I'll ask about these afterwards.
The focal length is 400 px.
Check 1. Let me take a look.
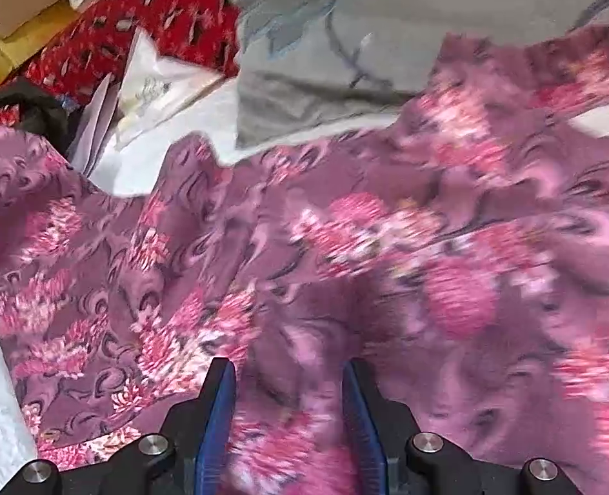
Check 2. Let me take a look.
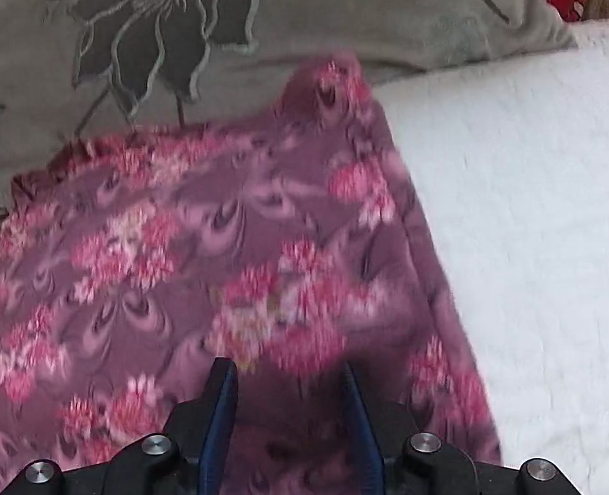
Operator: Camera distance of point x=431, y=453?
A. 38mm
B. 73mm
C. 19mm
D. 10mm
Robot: B
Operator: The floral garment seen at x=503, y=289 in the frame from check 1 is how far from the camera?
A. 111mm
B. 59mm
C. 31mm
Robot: A
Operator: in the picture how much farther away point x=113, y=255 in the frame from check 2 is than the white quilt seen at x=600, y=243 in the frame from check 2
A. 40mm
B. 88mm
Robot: A
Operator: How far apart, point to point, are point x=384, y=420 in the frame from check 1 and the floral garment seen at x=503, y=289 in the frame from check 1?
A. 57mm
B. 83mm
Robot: A
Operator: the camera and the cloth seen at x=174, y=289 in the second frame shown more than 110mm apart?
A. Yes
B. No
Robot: A
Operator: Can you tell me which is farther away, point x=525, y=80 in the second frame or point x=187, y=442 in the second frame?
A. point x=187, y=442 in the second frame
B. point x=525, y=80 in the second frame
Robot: B
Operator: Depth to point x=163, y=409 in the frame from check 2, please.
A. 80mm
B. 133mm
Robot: B
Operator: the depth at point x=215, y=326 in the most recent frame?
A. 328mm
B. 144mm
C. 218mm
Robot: B
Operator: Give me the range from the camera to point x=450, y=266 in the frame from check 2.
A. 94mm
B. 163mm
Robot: B
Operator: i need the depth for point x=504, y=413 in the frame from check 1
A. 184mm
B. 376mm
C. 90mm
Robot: C
